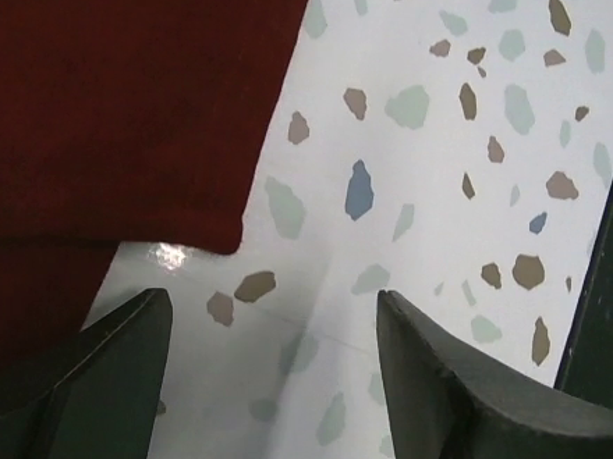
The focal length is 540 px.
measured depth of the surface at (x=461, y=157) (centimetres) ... 20
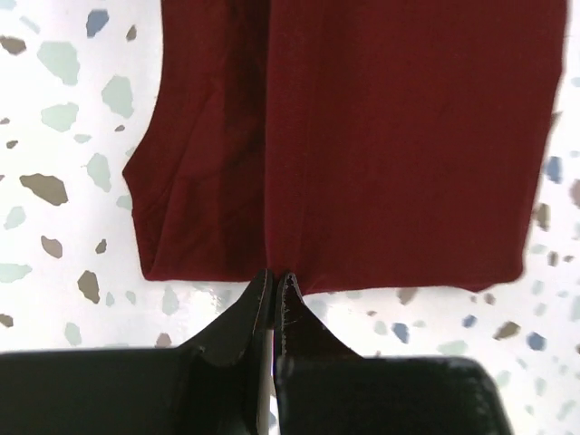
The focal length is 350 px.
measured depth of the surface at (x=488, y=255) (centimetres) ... 23
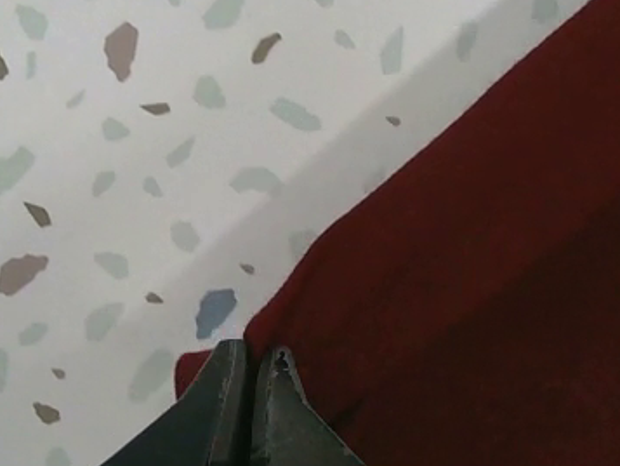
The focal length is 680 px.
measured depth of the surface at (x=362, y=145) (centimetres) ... 24
